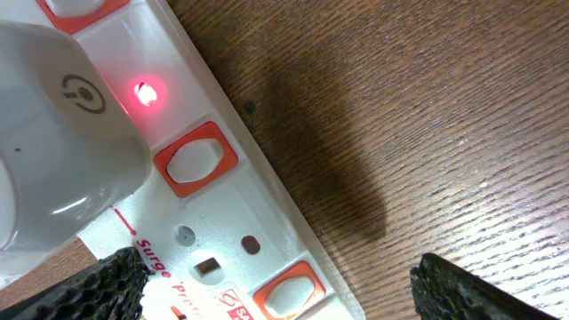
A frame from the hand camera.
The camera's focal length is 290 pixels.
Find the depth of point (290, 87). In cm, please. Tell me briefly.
Measured from the camera, point (290, 87) is 10.1 cm away.
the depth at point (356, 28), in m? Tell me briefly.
The distance between the lens and point (356, 28) is 0.094 m.
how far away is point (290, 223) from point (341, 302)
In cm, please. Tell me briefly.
The 3D distance between point (341, 302) and point (290, 223) comes to 3.5 cm.
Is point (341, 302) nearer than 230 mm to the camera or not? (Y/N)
Y
